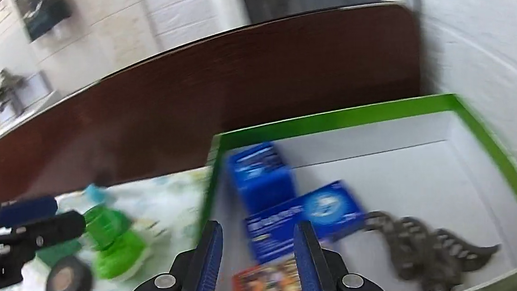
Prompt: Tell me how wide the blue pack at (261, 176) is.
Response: Approx. 0.05 metres

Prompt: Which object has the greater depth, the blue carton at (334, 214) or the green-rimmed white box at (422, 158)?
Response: The green-rimmed white box

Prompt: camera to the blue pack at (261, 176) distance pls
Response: Approx. 0.25 metres

